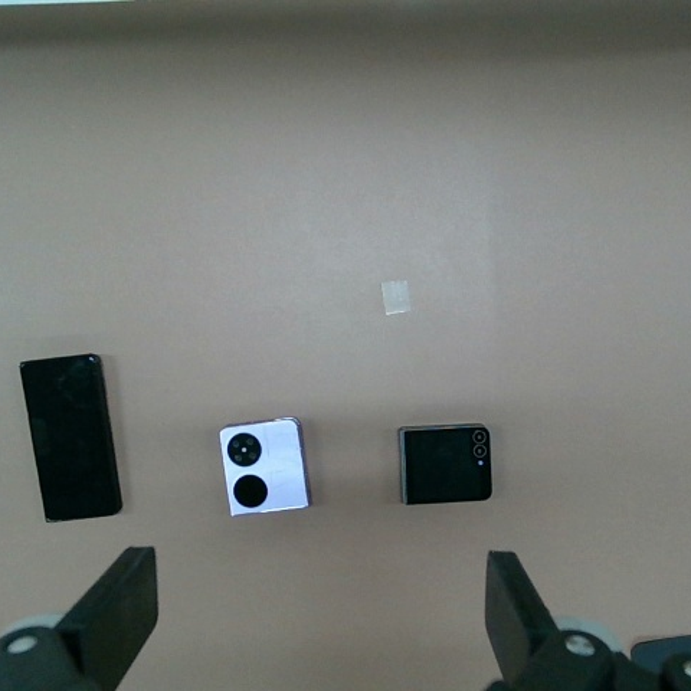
Q1. Let's figure out how wide the lavender phone at x=265, y=467 is. Report lengths in centimetres.
A1. 8cm

Q2. Okay, and how long is the slab at x=71, y=436 (centimetres)?
A2. My estimate is 16cm.

Q3. will need to grip the flip phone at x=444, y=464, how wide is it
Report lengths in centimetres.
A3. Best guess: 8cm.

